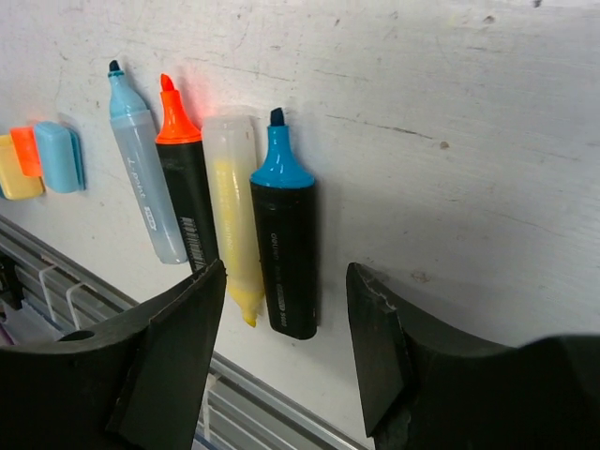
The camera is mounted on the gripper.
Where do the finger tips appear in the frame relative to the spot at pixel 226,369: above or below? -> above
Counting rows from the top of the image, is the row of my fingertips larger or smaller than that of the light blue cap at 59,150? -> larger
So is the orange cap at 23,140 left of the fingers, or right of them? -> left
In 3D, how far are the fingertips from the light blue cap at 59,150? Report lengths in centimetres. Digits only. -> 16
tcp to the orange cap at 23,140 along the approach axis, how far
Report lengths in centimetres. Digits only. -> 11
